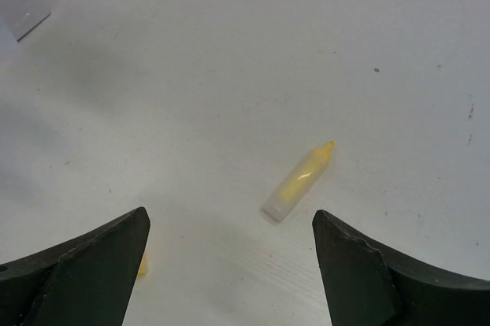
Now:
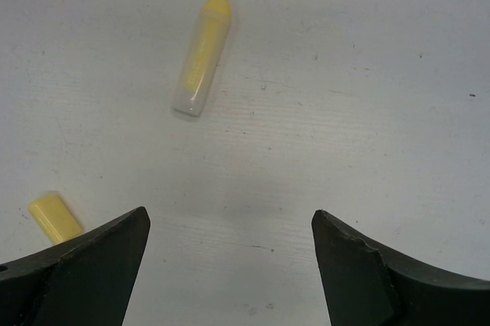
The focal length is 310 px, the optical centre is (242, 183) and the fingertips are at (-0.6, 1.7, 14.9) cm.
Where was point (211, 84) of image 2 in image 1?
[297, 203]
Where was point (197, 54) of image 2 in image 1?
[295, 178]
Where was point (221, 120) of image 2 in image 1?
[296, 231]
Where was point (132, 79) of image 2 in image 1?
[240, 177]
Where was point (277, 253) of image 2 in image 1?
out of view
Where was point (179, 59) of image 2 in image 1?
[280, 177]
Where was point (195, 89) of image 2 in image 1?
[285, 201]
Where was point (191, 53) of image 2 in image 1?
[291, 176]
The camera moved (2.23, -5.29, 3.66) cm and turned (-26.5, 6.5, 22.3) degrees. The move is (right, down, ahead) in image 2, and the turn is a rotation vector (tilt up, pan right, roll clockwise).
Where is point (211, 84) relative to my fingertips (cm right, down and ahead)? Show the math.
In image 1: (297, 203)
Lens distortion: small
With the camera's turn undone = (297, 203) rotated by (26.5, -6.5, -22.3) degrees = (239, 39)
Shift in y = 39 - 84 = -45 px
Pixels from centre = 39 - 183 = -144 px
Depth = (focal length · move down - pixels from centre · move ahead) / shift = (310 · (-5.29) - (-144) · 3.66) / (-45) = (-1639.9 - (-527.04)) / (-45) = -1112.86 / (-45) = 24.7 cm
Right of the camera = (x - centre x) · depth / focal length = (211 - 242) · 24.7 / 310 = -2.5 cm
Down from the camera = (y - centre y) · depth / focal length = (84 - 183) · 24.7 / 310 = -7.9 cm
Offset = (right, down, depth) - fingertips = (-2.5, -7.9, 24.7) - (-0.6, 1.7, 14.9) = (-1.9, -9.6, 9.8) cm
Between the fingers? no
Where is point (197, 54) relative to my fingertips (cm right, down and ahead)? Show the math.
In image 1: (295, 178)
Lens distortion: small
With the camera's turn undone = (295, 178) rotated by (26.5, -6.5, -22.3) degrees = (227, 11)
Shift in y = 11 - 54 = -43 px
Pixels from centre = 11 - 183 = -172 px
Depth = (focal length · move down - pixels from centre · move ahead) / shift = (310 · (-5.29) - (-172) · 3.66) / (-43) = (-1639.9 - (-629.52)) / (-43) = -1010.38 / (-43) = 23.5 cm
Right of the camera = (x - centre x) · depth / focal length = (197 - 242) · 23.5 / 310 = -3.4 cm
Down from the camera = (y - centre y) · depth / focal length = (54 - 183) · 23.5 / 310 = -9.8 cm
Offset = (right, down, depth) - fingertips = (-3.4, -9.8, 23.5) - (-0.6, 1.7, 14.9) = (-2.8, -11.5, 8.6) cm
Between the fingers? no
